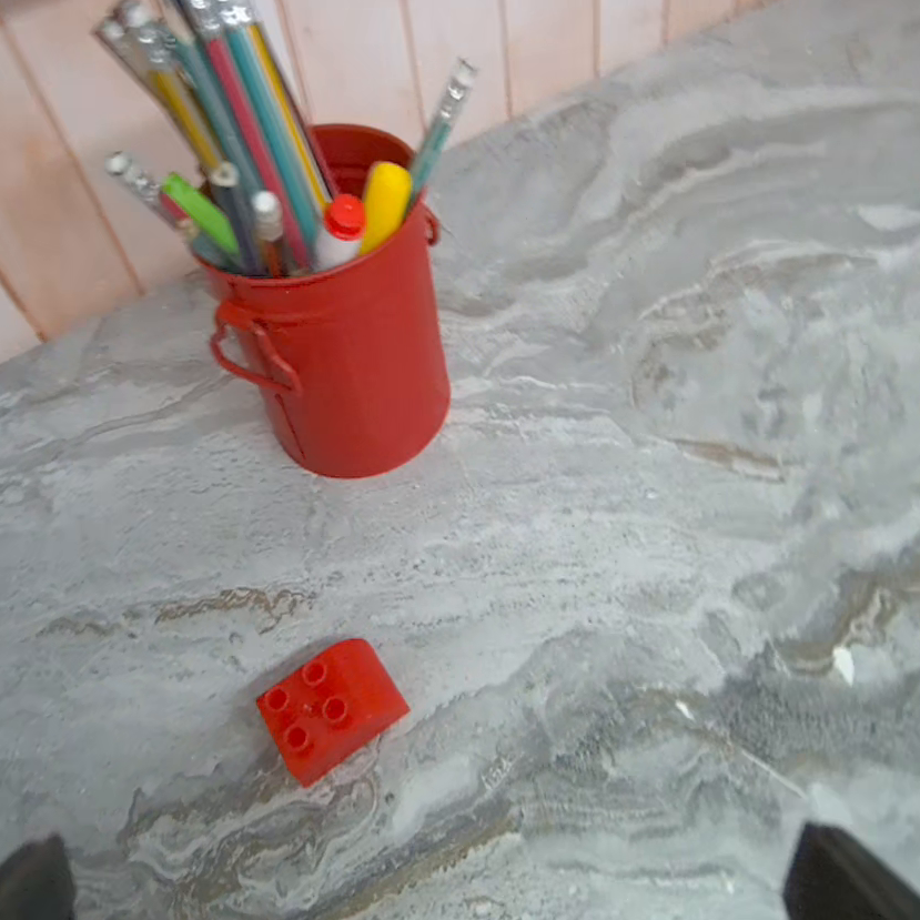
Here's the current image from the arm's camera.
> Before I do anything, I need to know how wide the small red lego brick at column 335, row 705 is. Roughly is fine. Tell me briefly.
Roughly 0.05 m.
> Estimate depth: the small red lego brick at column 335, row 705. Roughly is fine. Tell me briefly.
About 0.27 m from the camera.
